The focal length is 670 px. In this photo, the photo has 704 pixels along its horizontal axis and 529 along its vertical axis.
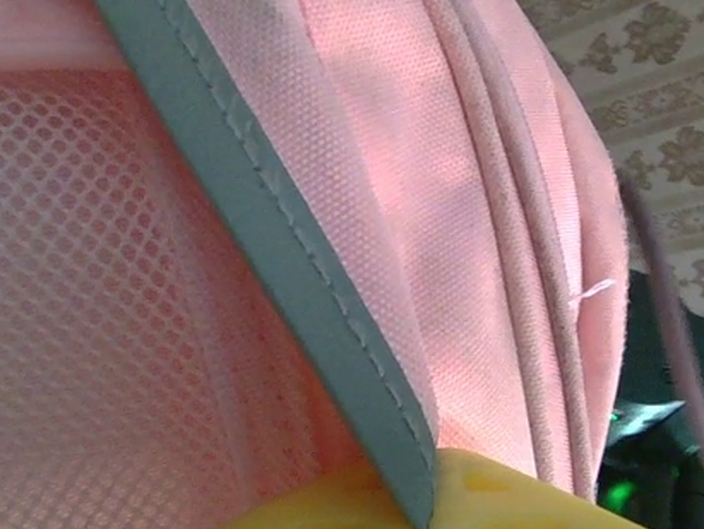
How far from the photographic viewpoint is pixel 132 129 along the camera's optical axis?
9.6 cm

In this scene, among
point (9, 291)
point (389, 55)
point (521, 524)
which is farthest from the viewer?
point (389, 55)

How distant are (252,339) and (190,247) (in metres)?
0.016

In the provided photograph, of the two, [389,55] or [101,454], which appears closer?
[101,454]

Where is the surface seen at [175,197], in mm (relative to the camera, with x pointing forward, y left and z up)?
(96, 25, 9)

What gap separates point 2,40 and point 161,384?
52 mm

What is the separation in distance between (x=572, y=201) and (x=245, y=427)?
0.100 metres

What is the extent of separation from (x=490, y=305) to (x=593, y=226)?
0.178 ft

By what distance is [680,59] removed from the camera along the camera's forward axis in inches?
27.03

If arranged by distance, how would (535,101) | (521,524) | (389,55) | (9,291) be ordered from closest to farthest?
(521,524) < (9,291) < (389,55) < (535,101)

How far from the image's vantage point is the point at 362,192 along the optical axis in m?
0.102

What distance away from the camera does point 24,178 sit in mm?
95

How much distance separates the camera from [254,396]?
0.325 feet

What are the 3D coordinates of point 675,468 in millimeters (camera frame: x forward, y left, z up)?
(270, -135, -85)

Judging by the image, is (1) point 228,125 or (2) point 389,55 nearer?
(1) point 228,125

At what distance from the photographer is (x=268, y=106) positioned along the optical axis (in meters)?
0.097

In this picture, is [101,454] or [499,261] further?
[499,261]

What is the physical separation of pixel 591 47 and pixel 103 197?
75.7 cm

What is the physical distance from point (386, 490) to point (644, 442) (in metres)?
0.221

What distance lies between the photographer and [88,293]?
97 millimetres

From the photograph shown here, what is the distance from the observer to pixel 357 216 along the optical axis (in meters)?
0.100

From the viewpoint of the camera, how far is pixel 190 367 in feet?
0.324

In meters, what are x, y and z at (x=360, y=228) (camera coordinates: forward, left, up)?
(0.100, -0.001, 0.005)
